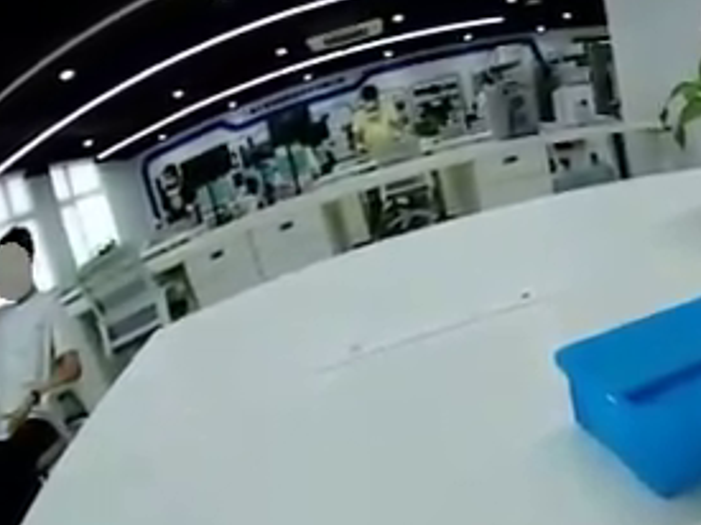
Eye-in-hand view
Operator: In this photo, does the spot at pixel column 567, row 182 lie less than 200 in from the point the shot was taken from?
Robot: yes
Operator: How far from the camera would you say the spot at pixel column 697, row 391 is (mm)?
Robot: 301 mm
